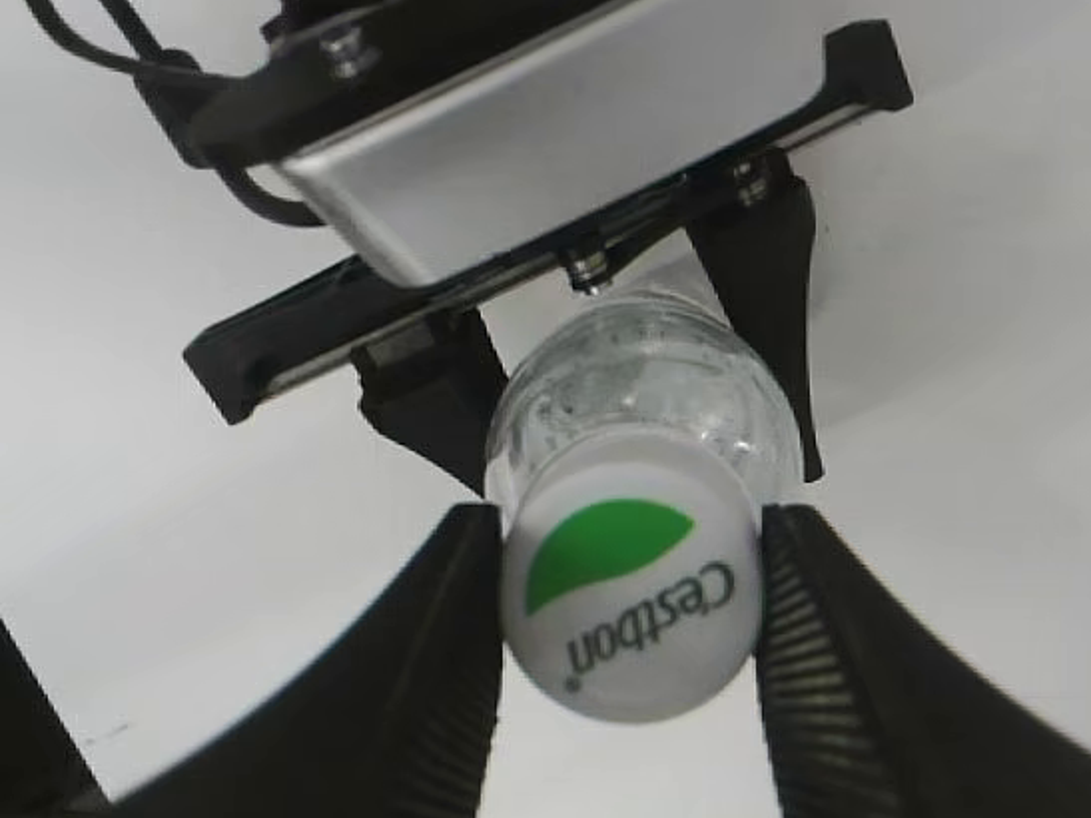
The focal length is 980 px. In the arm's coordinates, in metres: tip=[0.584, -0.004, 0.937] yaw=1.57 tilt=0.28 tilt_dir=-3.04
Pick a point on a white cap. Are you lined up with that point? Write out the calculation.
White cap: at (629, 609)
Spot straight below the gripper: (634, 578)
Error right in the picture ≈ 0.000 m
Error up in the picture ≈ 0.001 m
Picture right, in the arm's axes = (cos(yaw), sin(yaw)) = (cos(1.57), sin(1.57)) = (0.001, 1.000)
Picture up, in the arm's axes = (-sin(yaw), cos(yaw)) = (-1.000, 0.001)
Move = error right × picture right + error up × picture up = 0.000 × (0.001, 1.000) + 0.001 × (-1.000, 0.001) = (-0.001, 0.000) m
Goal = tip + move = (0.584, -0.004) + (-0.001, 0.000) = (0.583, -0.004) m
Distance to move = √((-0.001)² + 0.000²) = 0.001 m
Lined up (within 0.02 m)? 0.001 < 0.02, so yes
